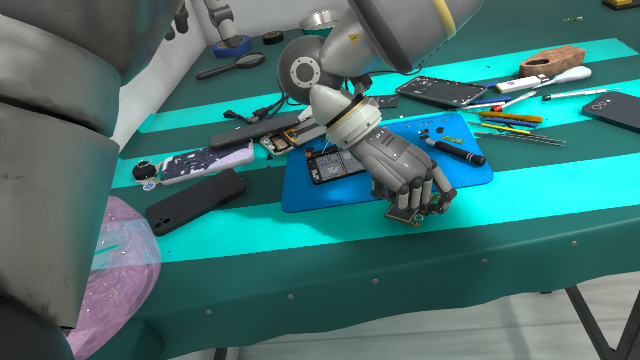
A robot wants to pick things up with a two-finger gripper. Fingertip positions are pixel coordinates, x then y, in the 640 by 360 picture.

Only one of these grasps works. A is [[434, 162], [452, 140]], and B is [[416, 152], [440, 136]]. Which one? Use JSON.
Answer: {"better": "A", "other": "off_balance"}

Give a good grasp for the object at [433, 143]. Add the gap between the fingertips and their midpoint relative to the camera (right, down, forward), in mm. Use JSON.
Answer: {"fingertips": [[442, 164], [468, 147]], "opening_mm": 54, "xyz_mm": [195, -35, 598]}

